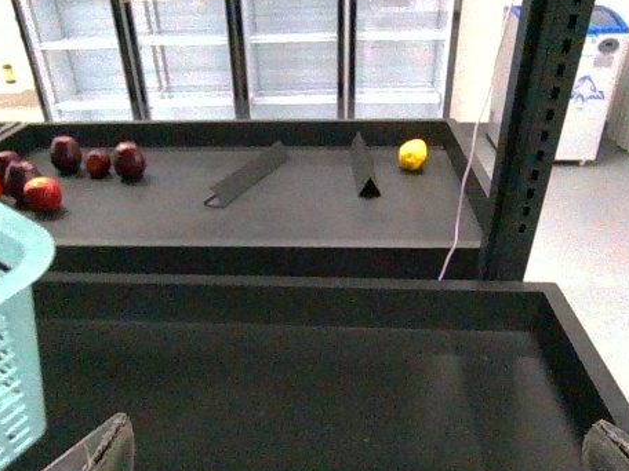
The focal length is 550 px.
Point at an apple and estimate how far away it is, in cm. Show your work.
Location: (42, 190)
Edges: (25, 194), (61, 194)
Apparent size = 61 − 25 = 36 px
Real size ≈ 7.1 cm
Distance from the camera = focal length × real size ÷ apparent size = 550 × 7.1 ÷ 36 = 108.5 cm
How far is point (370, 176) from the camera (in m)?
1.192
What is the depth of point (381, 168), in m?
1.337
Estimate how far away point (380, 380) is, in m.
0.716
